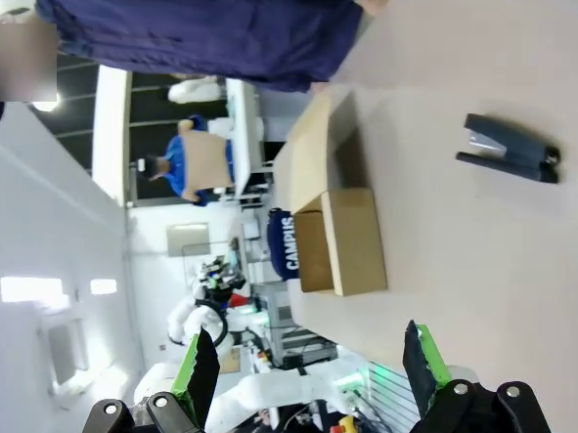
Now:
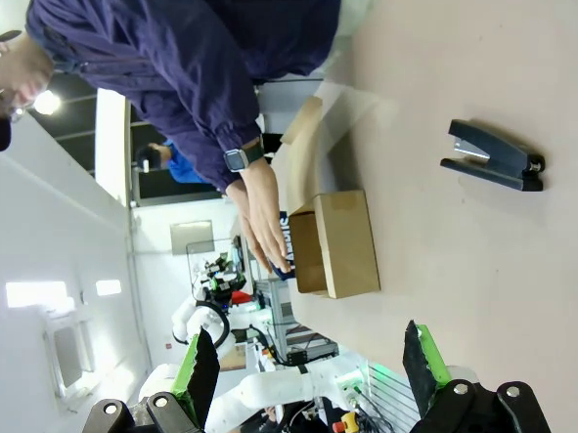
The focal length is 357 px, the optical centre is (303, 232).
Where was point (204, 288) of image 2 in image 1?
[204, 287]
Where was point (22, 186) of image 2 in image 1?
[20, 181]
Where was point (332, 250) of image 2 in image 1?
[339, 247]
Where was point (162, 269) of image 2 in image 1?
[158, 270]
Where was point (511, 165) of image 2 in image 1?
[528, 157]
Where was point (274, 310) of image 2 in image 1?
[270, 313]
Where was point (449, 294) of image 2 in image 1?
[460, 291]
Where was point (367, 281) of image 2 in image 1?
[373, 278]
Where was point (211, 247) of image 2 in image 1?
[207, 250]
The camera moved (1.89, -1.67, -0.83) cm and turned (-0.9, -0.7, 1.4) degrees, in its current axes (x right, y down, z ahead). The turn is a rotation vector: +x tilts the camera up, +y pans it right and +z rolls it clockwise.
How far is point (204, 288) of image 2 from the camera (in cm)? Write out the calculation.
Same point in image 1: (204, 287)
Lens distortion: small
Corrected for the turn = (204, 287) rotated by (0.9, 0.7, -1.4) degrees = (210, 283)
Disparity in x = 210 - 204 = 6 px, too small to triangulate
Estimated depth ≈ 120.1 cm
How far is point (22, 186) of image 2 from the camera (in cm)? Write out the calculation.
Same point in image 1: (20, 181)
Lens distortion: too large to triangulate
Estimated depth ≈ 224.1 cm
